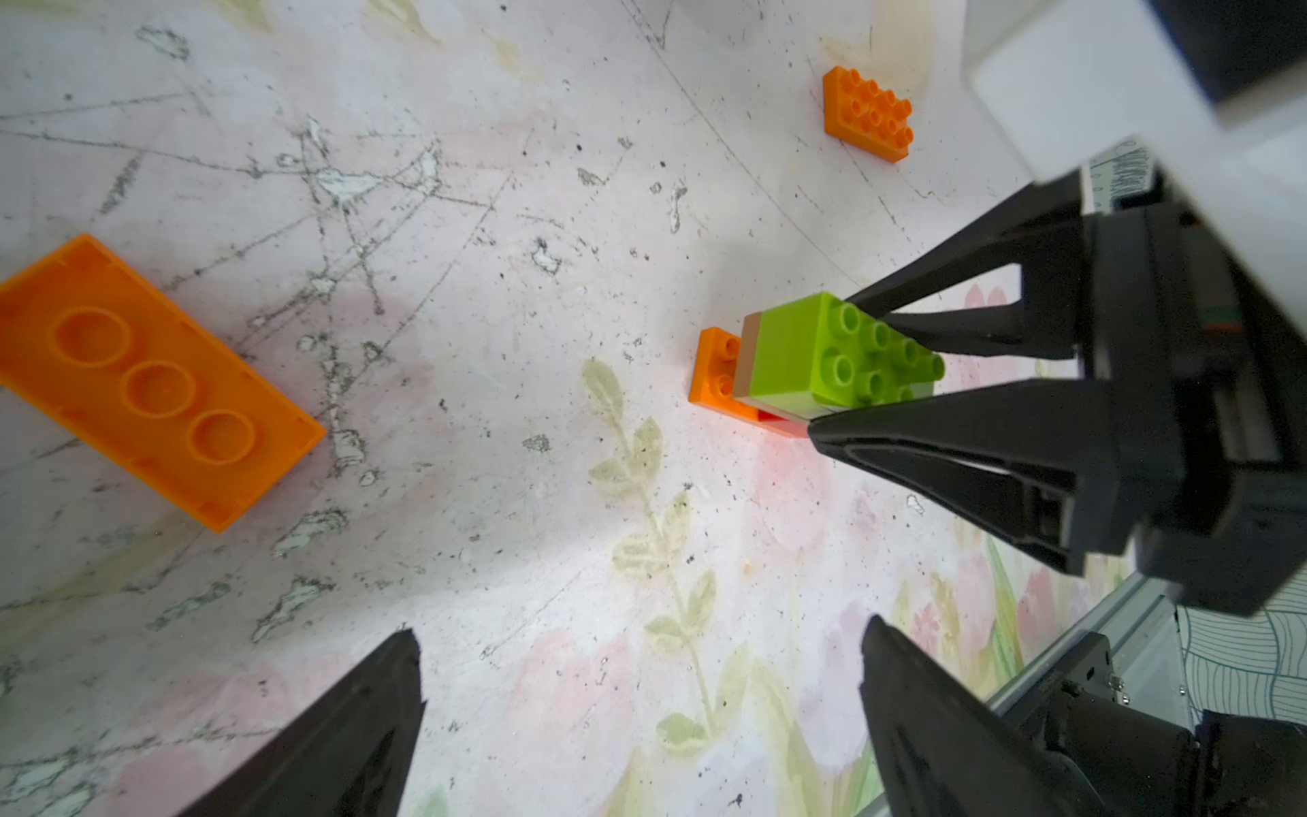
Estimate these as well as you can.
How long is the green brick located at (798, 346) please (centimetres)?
5.8 cm
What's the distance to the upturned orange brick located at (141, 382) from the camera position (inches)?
4.2 in
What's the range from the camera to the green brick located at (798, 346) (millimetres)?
150 mm
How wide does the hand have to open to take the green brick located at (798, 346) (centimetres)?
3.6 cm
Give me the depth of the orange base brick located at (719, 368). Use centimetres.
19.7 cm
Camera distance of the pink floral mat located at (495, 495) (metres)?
0.157 m
